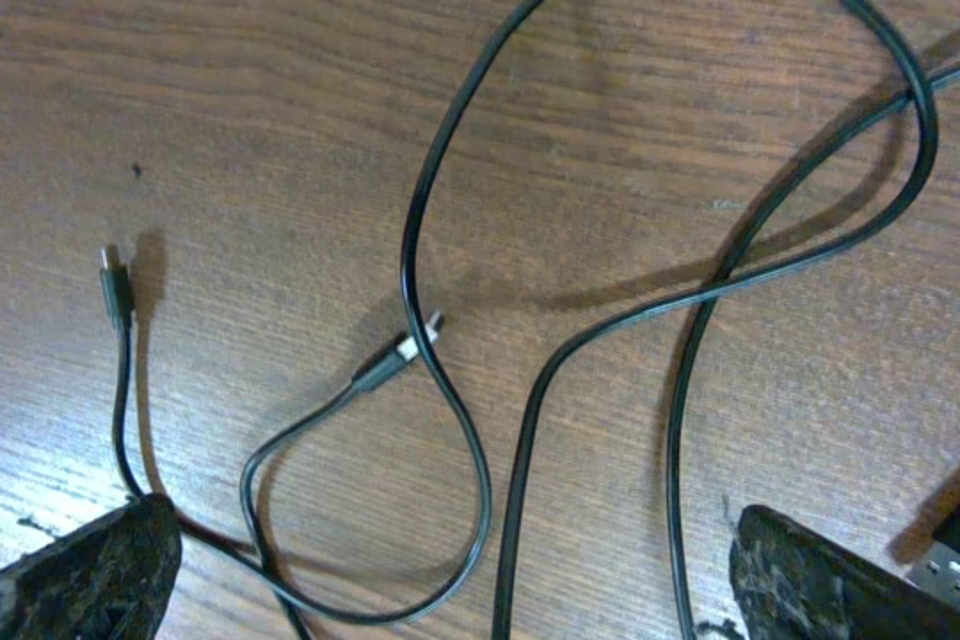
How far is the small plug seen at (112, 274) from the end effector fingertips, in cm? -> 15.5 cm.
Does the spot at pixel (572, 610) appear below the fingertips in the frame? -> Yes.
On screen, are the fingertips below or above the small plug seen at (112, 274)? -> Below.
